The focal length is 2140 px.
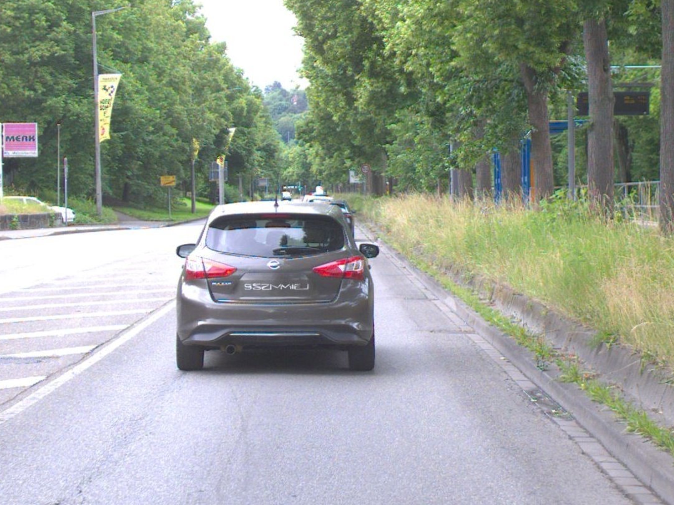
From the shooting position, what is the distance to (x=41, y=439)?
1329 centimetres

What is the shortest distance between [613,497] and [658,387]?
12.6ft

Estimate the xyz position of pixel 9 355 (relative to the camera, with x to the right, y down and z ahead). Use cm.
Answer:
(-315, 99, 2058)

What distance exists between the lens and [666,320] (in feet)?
49.7

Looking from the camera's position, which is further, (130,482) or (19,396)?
(19,396)

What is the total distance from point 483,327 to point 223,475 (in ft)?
47.6

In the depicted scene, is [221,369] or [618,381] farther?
[221,369]

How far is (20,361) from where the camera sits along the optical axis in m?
19.7

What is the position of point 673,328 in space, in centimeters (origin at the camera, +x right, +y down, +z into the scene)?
(234, 52, 1493)

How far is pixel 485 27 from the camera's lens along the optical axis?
38.5 metres

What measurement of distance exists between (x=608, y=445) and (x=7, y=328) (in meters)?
12.2

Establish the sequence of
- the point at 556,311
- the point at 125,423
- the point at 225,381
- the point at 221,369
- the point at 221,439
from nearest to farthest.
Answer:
the point at 221,439, the point at 125,423, the point at 225,381, the point at 221,369, the point at 556,311

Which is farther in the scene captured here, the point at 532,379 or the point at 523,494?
the point at 532,379

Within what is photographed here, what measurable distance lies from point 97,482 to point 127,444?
1.63m

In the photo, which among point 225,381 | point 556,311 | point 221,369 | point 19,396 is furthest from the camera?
point 556,311

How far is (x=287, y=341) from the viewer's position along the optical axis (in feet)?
58.3

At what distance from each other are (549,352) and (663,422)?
6586 mm

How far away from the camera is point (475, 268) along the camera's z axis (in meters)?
37.0

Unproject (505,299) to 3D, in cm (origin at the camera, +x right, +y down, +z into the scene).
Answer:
(226, 63, 2883)

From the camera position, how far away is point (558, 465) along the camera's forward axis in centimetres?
1248

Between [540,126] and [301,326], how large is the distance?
25.7 meters

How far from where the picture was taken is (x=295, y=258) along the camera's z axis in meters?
18.0

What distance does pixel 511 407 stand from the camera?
1600cm
